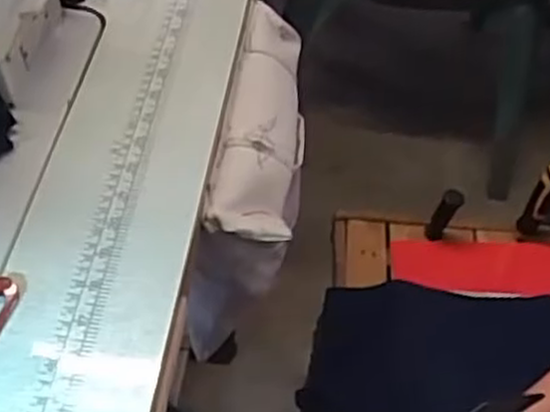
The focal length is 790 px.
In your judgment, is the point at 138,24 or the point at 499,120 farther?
the point at 499,120

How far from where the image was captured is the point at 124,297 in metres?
0.498

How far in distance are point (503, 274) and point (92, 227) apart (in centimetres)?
61.0

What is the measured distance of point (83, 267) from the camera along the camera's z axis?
0.507 metres

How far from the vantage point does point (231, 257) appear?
64.0 centimetres

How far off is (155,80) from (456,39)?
135.1cm

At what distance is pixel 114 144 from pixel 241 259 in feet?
0.473

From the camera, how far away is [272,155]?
61.2 centimetres

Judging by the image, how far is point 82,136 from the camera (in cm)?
58.2

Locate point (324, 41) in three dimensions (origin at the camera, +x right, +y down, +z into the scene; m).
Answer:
(0.106, -0.357, 1.704)

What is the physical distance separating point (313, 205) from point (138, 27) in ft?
2.867

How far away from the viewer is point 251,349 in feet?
4.327

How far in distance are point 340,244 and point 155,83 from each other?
0.405 m

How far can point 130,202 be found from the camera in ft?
1.780

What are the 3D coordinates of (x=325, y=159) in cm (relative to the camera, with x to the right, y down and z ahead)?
(9.9, -9.2, 156.4)

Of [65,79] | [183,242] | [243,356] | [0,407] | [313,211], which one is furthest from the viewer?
[313,211]

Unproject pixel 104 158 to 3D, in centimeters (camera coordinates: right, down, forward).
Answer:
(-12.4, -3.4, 56.9)

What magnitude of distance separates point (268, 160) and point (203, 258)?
9.5cm

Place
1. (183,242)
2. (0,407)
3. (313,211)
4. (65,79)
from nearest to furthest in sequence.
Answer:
1. (0,407)
2. (183,242)
3. (65,79)
4. (313,211)

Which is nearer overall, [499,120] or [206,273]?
[206,273]

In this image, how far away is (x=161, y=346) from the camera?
47.7 cm

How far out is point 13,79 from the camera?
1.909ft
